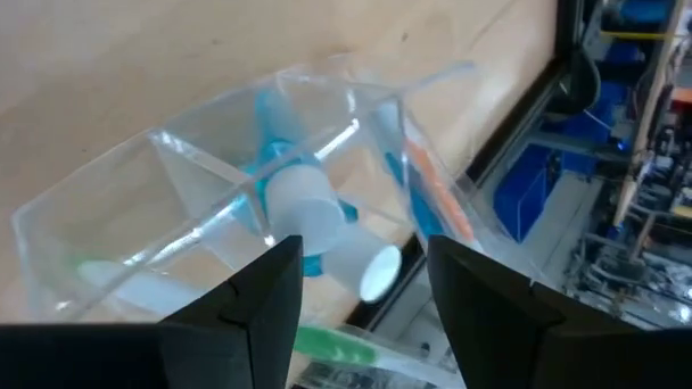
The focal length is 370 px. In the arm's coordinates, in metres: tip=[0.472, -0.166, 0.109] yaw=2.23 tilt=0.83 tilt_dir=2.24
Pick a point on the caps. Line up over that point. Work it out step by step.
Caps: pixel (304, 212)
Going straight down, the gripper lands at: (334, 235)
Offset right in the picture: about -0.006 m
Offset up in the picture: about 0.008 m
Picture right, in the arm's axes = (cos(yaw), sin(yaw)) = (cos(2.23), sin(2.23)) = (-0.612, 0.790)
Picture up, in the arm's axes = (-sin(yaw), cos(yaw)) = (-0.790, -0.612)
Move = offset right * picture right + offset up * picture up = -0.006 * (-0.612, 0.790) + 0.008 * (-0.790, -0.612) = (-0.003, -0.010) m
New position = tip + move = (0.472, -0.166) + (-0.003, -0.010) = (0.469, -0.176) m
Distance to move = sqrt((-0.003)^2 + (-0.010)^2) = 0.010 m
Lined up before moving (within 0.02 m)? 0.010 < 0.02, so yes
